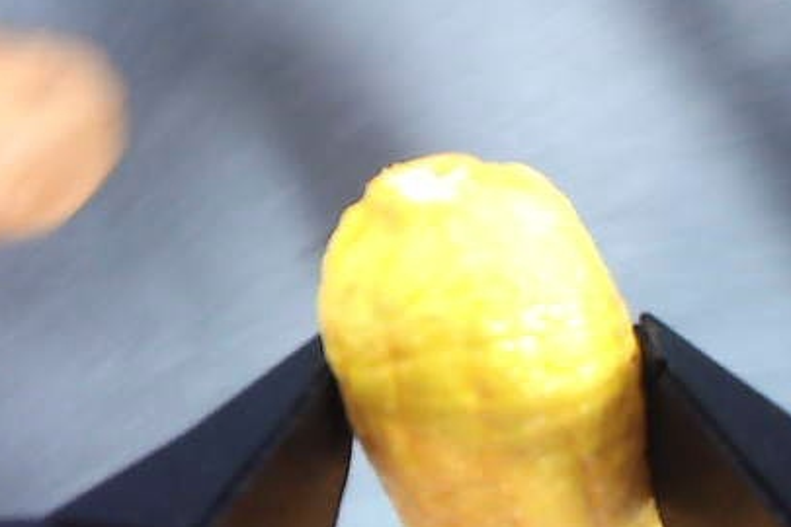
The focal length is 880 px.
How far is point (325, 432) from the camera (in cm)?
10.9
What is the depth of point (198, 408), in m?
0.274
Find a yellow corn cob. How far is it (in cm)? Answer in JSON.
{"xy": [479, 334], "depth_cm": 10.1}
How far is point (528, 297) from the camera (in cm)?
10.3
